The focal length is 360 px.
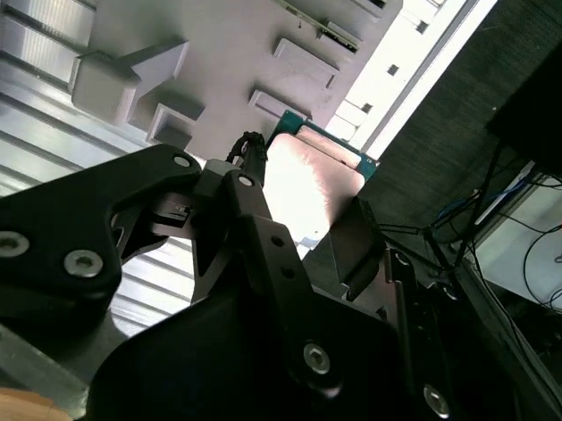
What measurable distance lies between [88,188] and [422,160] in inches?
51.46

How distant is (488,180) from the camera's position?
46.66 inches

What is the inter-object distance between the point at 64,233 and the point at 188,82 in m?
0.28

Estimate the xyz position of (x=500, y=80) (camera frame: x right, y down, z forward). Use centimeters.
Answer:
(69.5, -41.1, 110.2)

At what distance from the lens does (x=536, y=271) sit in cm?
136.0

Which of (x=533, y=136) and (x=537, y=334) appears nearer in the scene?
(x=533, y=136)

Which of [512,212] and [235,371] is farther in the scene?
[512,212]

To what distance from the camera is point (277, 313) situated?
0.07 m

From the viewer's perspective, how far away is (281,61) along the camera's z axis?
11.86 inches

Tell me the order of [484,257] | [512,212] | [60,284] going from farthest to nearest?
[484,257] → [512,212] → [60,284]

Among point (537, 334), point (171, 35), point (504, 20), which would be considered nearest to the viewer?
point (171, 35)

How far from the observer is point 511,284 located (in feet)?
4.59

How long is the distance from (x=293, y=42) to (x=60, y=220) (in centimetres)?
27.2

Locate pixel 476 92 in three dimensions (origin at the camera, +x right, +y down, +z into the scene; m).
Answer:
(0.629, -0.380, 1.123)

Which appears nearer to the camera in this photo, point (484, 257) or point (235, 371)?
point (235, 371)

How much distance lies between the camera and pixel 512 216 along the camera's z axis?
121.5cm

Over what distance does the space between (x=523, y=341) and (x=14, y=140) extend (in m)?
1.28

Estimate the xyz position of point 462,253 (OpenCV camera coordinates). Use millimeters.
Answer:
(551, 132, 1071)

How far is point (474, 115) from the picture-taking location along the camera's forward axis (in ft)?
3.82

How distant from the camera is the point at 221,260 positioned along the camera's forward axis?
9.6 cm

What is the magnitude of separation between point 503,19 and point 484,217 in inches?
23.07

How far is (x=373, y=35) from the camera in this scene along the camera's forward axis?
0.29 metres

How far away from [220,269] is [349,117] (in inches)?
10.88
